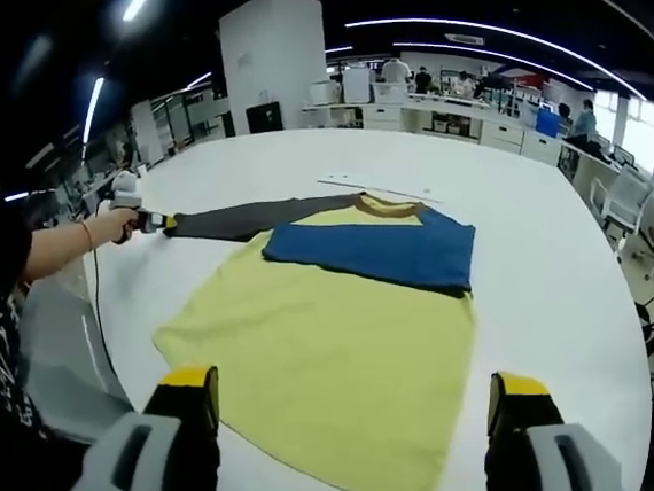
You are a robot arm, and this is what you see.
- point <384, 306> compared to point <374, 389>, nearer: point <374, 389>
- point <485, 342> compared to point <329, 102>, nearer: point <485, 342>
- point <304, 236> compared to point <552, 325>, nearer: point <552, 325>
